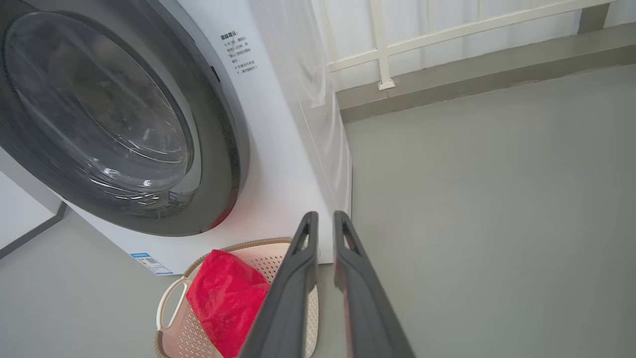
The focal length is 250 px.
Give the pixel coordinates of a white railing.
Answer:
(383, 44)

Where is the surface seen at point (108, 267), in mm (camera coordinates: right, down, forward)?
(-743, 317, 835)

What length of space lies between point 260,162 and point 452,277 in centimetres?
42.7

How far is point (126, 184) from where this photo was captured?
0.469 metres

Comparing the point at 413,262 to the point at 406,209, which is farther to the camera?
the point at 406,209

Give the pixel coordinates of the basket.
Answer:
(171, 298)

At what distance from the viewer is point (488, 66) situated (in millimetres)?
981

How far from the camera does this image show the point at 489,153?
0.698 m

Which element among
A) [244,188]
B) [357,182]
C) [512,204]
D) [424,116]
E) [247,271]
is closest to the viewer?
[244,188]

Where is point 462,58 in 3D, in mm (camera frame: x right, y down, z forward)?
(684, -560, 1119)

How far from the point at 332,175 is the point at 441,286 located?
304 mm

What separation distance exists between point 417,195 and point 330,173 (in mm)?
295

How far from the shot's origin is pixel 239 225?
50.4 centimetres

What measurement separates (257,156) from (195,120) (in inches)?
4.09

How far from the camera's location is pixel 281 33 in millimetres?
348

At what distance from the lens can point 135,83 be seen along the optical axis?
369 millimetres

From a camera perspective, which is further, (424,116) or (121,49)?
(424,116)

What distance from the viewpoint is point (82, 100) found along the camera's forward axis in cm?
41.3

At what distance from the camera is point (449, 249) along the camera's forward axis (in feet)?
1.692
